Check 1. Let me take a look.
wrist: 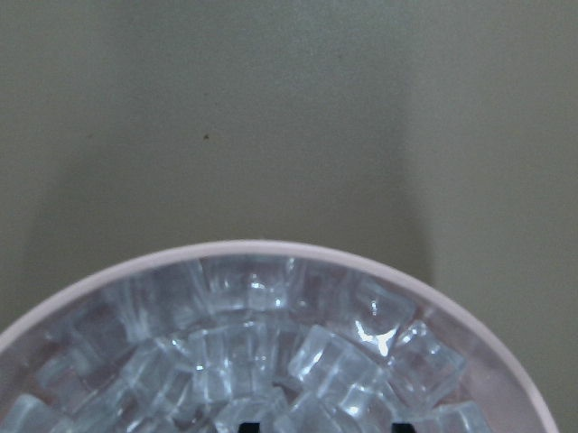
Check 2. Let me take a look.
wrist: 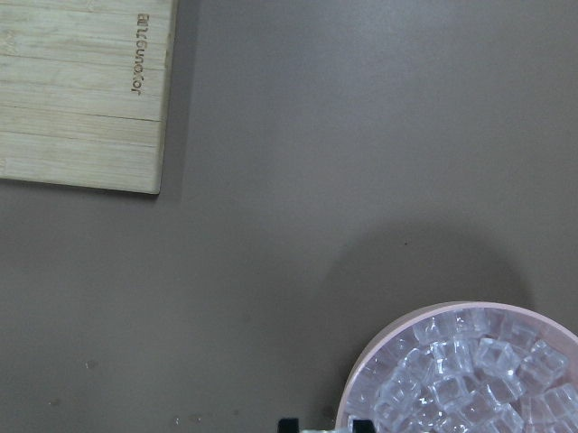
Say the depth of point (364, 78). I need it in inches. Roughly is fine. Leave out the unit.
15
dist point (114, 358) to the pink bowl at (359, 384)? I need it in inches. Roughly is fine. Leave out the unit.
9
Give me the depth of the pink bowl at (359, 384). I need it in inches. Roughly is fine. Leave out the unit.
12
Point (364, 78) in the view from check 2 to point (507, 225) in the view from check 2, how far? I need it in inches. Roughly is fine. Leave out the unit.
7
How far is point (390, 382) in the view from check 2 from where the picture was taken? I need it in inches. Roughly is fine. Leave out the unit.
12
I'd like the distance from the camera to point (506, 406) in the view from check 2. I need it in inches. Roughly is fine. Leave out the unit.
13
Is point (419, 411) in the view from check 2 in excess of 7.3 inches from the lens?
yes
